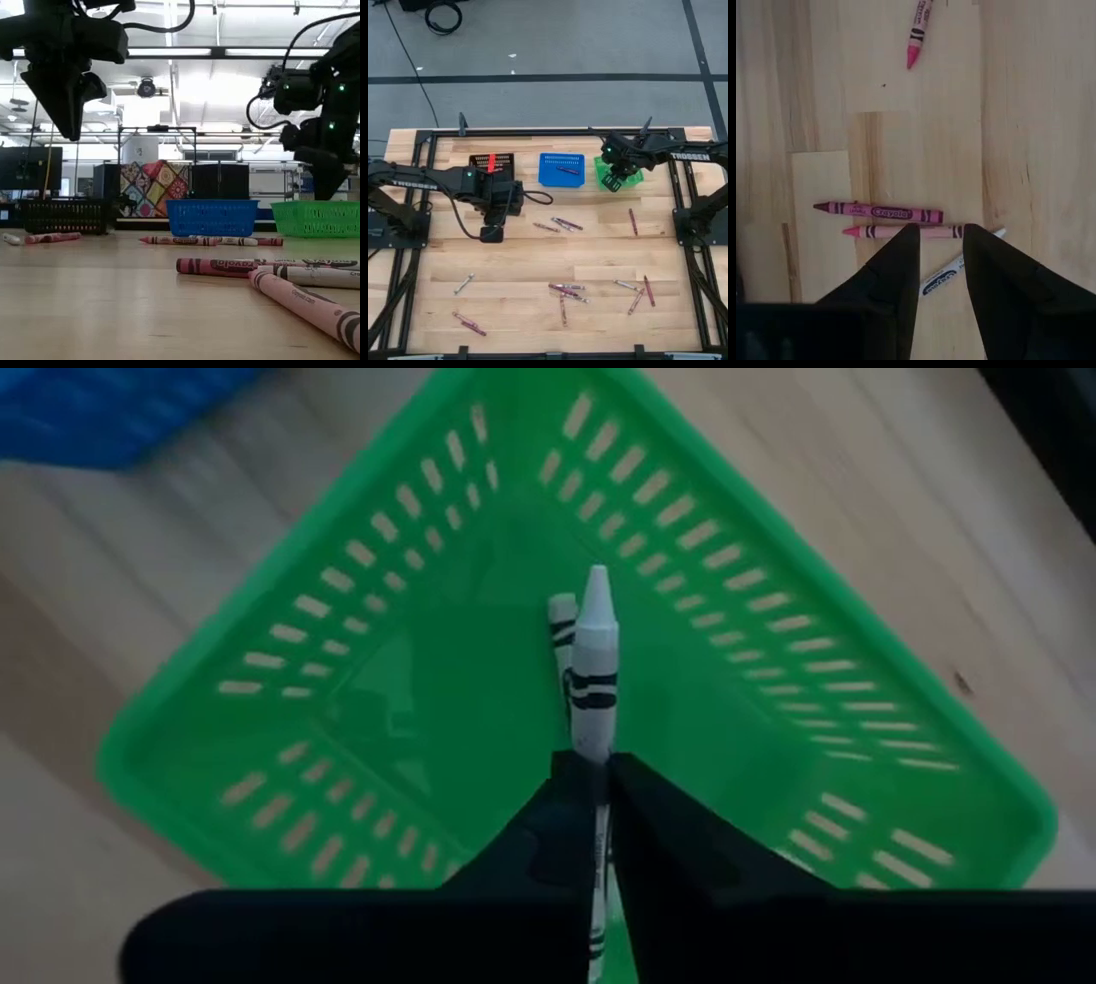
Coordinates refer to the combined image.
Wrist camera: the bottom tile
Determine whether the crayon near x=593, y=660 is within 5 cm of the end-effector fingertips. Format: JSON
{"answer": true}

